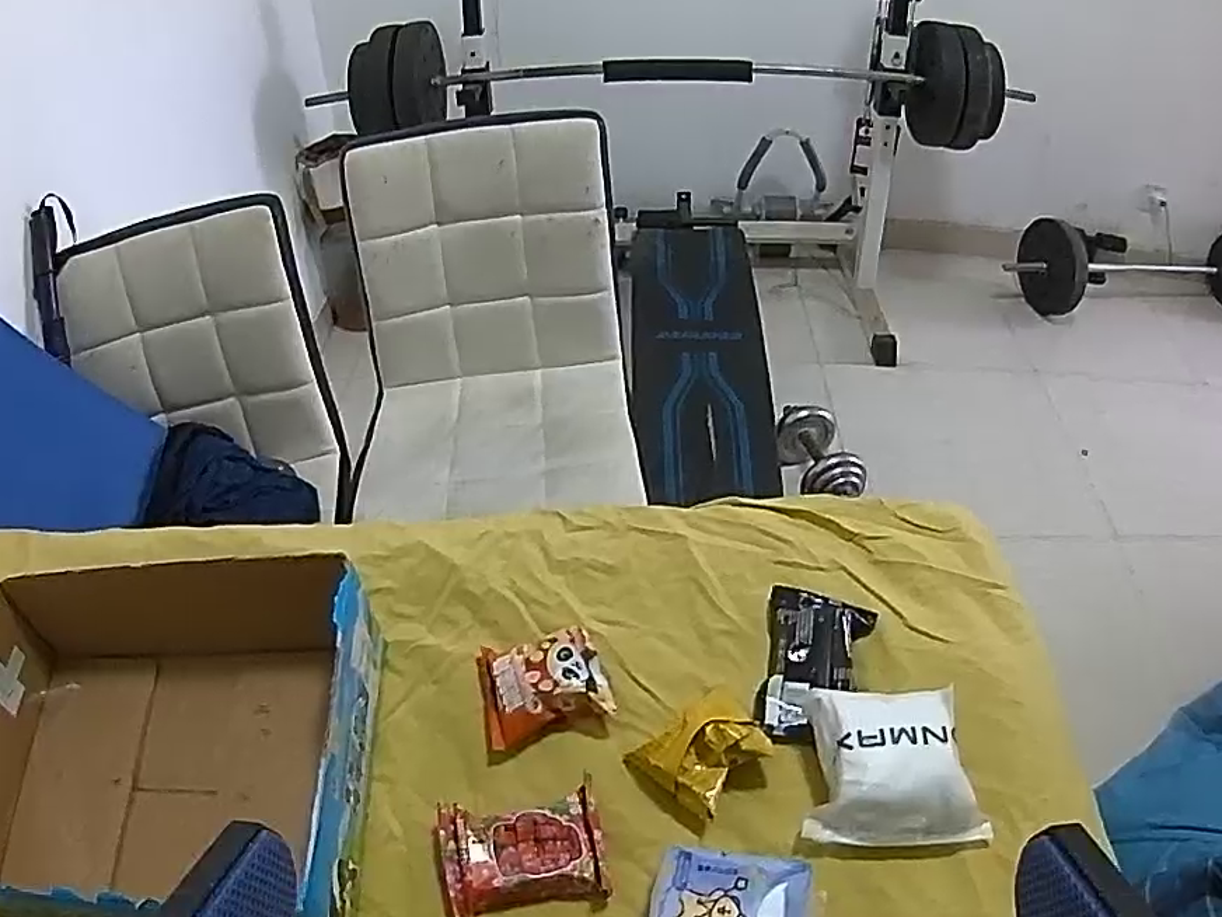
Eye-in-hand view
**If this photo is mirrored horizontally, which side of the red packet at (x=522, y=850) will the white pouch be on, right or left?**
Left

**Which side of the orange panda packet at (x=543, y=698), right or left in the camera view, faces away from the black packet at (x=809, y=647)?**
Left

**Would the NumPy slice img[:, img.shape[1] // 2:] include the white pouch?**
Yes

**Suppose the orange panda packet at (x=543, y=698) was accidentally set down in the black packet at (x=809, y=647)'s spot. To return it, should it go left or right in this view?**
Left

